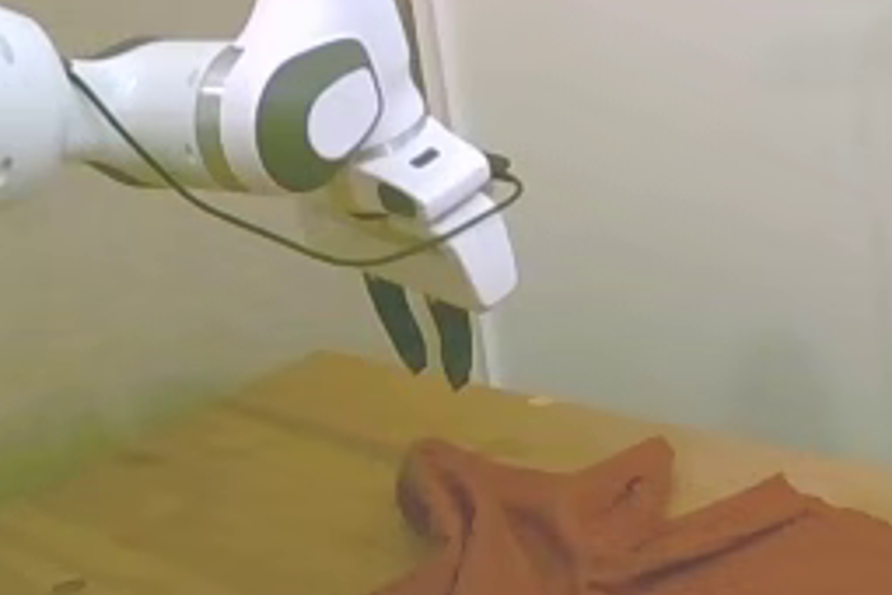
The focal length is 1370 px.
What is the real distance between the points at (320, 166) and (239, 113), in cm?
5.7
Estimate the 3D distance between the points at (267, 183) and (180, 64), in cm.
9.8
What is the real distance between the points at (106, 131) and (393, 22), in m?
0.195
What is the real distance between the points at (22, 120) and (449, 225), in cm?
33.7
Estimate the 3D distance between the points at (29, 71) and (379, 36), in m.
0.293
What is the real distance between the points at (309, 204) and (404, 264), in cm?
10.4
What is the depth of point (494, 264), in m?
0.928
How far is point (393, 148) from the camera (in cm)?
91.9
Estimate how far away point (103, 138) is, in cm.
84.0
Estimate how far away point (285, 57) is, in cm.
82.5
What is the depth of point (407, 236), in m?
0.964
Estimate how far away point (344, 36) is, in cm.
86.1
